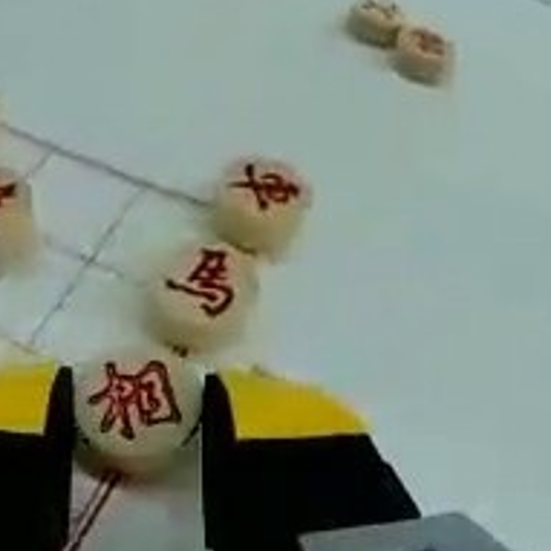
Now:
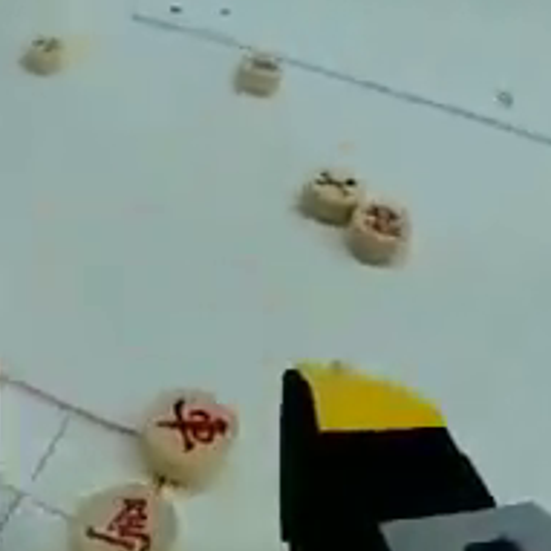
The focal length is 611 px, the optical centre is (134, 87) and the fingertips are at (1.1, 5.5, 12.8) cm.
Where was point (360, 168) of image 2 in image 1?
[399, 7]
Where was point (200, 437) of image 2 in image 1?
[275, 197]
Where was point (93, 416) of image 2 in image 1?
[161, 188]
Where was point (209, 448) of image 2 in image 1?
[284, 208]
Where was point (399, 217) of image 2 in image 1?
[443, 43]
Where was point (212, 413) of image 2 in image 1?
[283, 178]
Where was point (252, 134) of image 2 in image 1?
out of view
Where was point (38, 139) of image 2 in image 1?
out of view
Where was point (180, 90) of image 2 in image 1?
out of view
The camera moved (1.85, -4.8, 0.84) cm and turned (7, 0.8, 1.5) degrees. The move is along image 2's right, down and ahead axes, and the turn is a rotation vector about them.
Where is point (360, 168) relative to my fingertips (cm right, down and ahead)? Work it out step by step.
Match in image 1: (399, 7)
Lens distortion: too large to triangulate
Estimated depth ≈ 27.7 cm
Right of the camera ≈ 10.9 cm
Down from the camera ≈ 3.9 cm
From the fingertips = (right, down, depth) − fingertips = (10.9, 3.9, 27.7) − (1.1, 5.5, 12.8) = (9.8, -1.6, 14.9) cm
Between the fingers? no
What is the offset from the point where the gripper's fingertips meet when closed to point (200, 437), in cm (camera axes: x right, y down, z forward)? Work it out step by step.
Match in image 1: (275, 197)
Lens distortion: too large to triangulate
Estimated depth ≈ 14.7 cm
Right of the camera ≈ 1.8 cm
Down from the camera ≈ 9.6 cm
From the fingertips = (right, down, depth) − fingertips = (1.8, 9.6, 14.7) − (1.1, 5.5, 12.8) = (0.7, 4.1, 1.9) cm
Between the fingers? no
